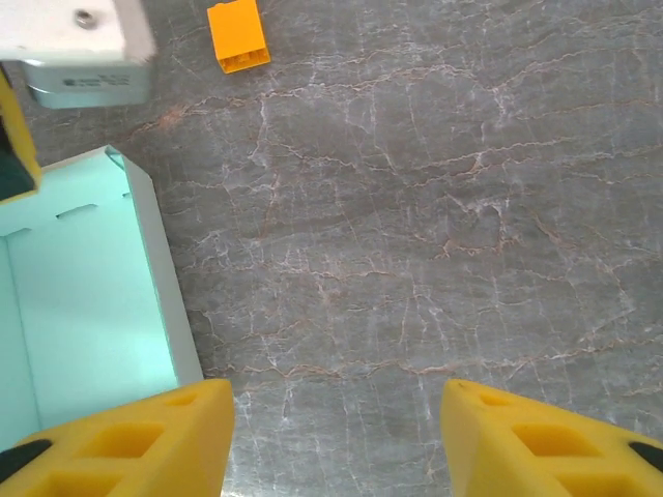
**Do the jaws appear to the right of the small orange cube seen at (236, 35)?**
Yes

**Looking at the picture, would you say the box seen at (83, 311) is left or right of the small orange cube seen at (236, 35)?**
Left

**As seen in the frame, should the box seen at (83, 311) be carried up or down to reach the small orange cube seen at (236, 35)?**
Up

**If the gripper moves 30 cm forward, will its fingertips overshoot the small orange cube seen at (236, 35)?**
Yes

